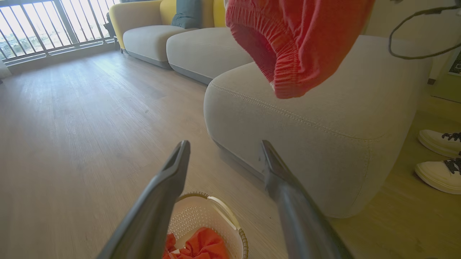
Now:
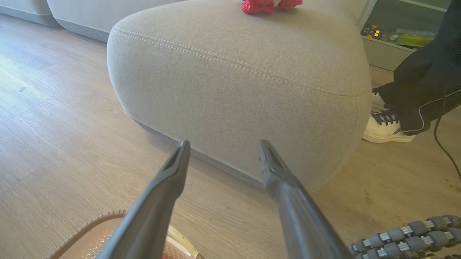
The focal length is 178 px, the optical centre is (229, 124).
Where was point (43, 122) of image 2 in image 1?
[157, 134]
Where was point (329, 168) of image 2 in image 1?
[351, 195]
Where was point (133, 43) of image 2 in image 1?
[221, 93]
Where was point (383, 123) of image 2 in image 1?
[456, 172]
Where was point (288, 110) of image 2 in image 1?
[314, 145]
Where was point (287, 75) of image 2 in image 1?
[314, 121]
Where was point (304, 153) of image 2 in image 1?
[327, 178]
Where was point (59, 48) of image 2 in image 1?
[169, 84]
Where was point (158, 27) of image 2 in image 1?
[236, 84]
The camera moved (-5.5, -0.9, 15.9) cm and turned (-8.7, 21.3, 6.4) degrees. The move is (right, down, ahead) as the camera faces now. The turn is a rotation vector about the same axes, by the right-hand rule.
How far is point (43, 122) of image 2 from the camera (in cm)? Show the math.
Same point in image 1: (157, 134)
Lens distortion: too large to triangulate
Depth by eye ~ 57.5 cm
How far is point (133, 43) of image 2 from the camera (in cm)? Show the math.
Same point in image 1: (221, 93)
Lens distortion: small
Corrected for the turn = (221, 93) rotated by (8.7, -21.3, -6.4) degrees = (143, 65)
Shift in y = 65 - 43 = 22 px
Pixels from centre = 65 - 124 = -59 px
Depth = (focal length * move down - pixels from centre * move ahead) / shift = (178 * (-0.9) - (-59) * 15.9) / 22 = (-160.2 - (-938.1)) / 22 = 777.9 / 22 = 35.4 cm
